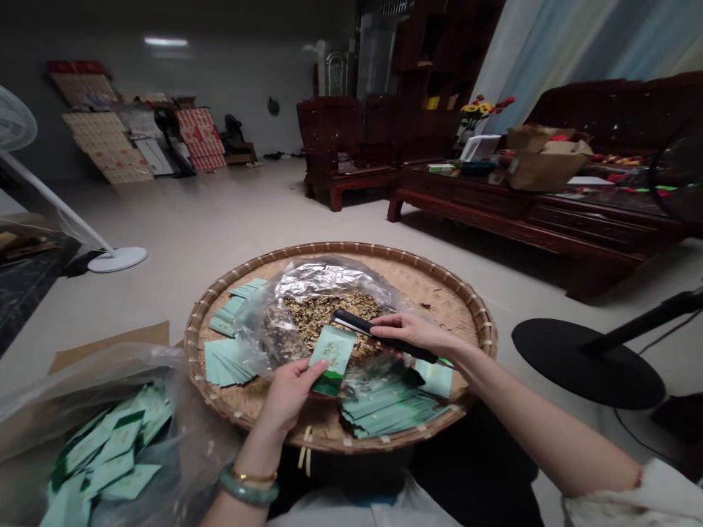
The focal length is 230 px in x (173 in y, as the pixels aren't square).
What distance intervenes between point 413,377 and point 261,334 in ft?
0.921

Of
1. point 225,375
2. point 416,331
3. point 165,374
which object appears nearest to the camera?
point 416,331

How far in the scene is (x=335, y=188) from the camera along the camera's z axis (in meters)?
1.965

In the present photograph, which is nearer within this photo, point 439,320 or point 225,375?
point 225,375

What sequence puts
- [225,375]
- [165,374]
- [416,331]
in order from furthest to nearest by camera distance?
1. [165,374]
2. [225,375]
3. [416,331]

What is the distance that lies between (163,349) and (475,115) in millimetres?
3506

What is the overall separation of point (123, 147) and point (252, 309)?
4963 mm

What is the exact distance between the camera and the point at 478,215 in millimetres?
1430

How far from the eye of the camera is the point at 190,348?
42.9 cm

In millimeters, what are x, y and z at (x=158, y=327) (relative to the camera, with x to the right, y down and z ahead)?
(-592, 261, 618)

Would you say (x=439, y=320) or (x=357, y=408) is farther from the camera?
(x=439, y=320)

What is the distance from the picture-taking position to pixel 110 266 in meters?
1.380

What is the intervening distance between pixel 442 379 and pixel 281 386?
0.305 meters

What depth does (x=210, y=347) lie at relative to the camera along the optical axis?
1.573ft

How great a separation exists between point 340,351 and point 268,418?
5.47 inches

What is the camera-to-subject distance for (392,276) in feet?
2.449

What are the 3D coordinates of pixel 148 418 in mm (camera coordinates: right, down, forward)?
(-479, 490, 473)

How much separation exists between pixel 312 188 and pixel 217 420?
2.539 metres

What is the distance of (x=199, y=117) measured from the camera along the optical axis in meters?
3.436

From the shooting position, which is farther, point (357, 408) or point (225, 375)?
point (225, 375)

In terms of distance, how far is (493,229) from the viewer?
4.741 feet

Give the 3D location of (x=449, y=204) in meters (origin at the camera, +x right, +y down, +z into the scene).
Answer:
(0.592, -0.489, 1.533)

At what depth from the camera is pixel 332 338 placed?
0.361 meters
